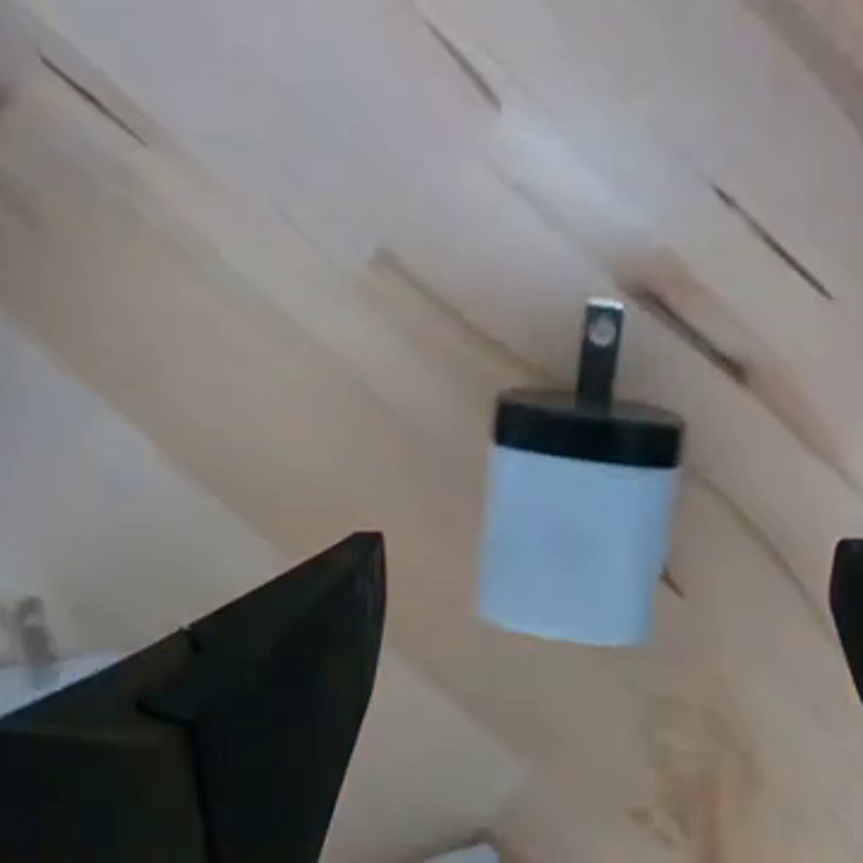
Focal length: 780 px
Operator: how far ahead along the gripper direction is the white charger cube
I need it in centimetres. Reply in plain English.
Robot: About 1.2 cm along the axis.
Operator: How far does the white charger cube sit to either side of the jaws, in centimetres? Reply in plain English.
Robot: Best guess: 0.4 cm to the left.
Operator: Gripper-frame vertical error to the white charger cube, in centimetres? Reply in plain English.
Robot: Shift 1.2 cm up to line up.
